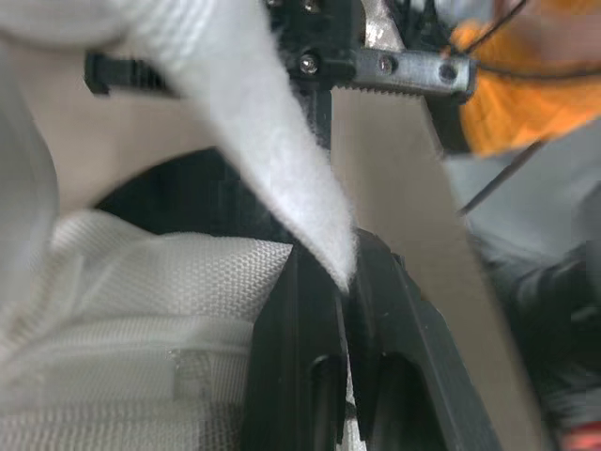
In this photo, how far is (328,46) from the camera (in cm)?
10.3

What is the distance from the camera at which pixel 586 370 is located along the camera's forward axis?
258 mm

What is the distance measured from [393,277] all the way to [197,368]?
0.134 ft

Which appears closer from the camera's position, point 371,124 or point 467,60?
point 467,60

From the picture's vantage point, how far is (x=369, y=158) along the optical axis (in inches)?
8.08

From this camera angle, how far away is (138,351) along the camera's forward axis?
71 millimetres

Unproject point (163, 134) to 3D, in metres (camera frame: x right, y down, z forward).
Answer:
(-0.061, -0.039, 0.162)

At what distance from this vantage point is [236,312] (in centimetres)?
7.9

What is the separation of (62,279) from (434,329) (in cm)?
8.4

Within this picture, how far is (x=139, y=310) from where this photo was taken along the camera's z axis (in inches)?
3.07

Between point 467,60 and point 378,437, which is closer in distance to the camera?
point 378,437

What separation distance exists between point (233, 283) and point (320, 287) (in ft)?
0.074

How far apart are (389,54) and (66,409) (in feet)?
0.379

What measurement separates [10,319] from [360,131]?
18.1 centimetres

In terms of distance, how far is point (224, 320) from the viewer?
0.252 ft

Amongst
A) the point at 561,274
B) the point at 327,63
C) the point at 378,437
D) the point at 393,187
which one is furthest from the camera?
the point at 561,274

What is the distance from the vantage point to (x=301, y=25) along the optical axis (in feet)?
0.327

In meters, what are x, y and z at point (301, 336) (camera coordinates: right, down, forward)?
(0.000, 0.019, 0.061)

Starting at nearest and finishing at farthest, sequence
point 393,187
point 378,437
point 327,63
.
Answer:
point 378,437 → point 327,63 → point 393,187

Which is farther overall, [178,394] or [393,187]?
[393,187]

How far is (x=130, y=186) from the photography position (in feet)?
0.444

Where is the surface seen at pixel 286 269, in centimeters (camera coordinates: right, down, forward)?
(-0.3, 1.0, 7.9)

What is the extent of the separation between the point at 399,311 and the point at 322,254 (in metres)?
0.018
